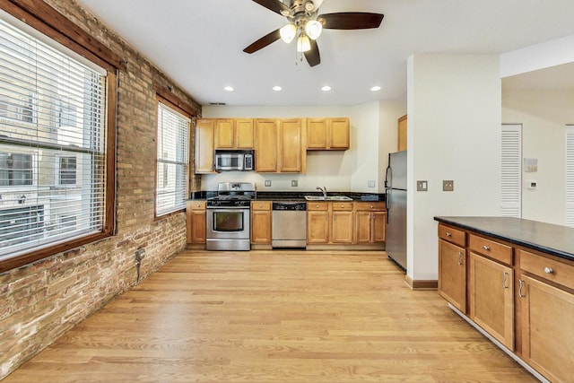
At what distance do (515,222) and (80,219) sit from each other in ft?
12.5

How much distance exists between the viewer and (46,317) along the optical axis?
68.9 inches

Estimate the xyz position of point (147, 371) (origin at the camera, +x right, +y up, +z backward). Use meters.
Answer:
(-0.90, -1.17, -1.55)

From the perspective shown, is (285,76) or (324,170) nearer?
(285,76)

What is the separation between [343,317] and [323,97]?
11.3 feet

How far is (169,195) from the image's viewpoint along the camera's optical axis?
3.73 meters

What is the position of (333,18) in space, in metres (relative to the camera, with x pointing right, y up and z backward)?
(0.34, 1.26, -1.73)

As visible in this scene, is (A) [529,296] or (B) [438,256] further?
(B) [438,256]

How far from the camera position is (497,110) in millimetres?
2664

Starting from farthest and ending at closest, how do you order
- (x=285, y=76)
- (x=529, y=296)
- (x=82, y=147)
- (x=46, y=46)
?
(x=285, y=76) → (x=82, y=147) → (x=46, y=46) → (x=529, y=296)

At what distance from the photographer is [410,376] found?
4.99 ft

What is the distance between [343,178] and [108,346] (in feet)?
13.6

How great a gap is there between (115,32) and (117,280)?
2498 mm

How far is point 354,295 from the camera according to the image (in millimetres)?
2568

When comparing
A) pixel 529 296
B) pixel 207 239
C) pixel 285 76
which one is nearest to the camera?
pixel 529 296

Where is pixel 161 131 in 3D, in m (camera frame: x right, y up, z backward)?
(-1.82, 0.87, -3.46)

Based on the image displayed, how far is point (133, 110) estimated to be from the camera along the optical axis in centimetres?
269

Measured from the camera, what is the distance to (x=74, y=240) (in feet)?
6.45

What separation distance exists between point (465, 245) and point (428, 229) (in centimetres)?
71

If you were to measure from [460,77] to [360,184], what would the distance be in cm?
230

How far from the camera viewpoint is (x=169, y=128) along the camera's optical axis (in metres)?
3.73

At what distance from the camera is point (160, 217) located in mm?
3312

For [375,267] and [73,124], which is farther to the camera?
[375,267]
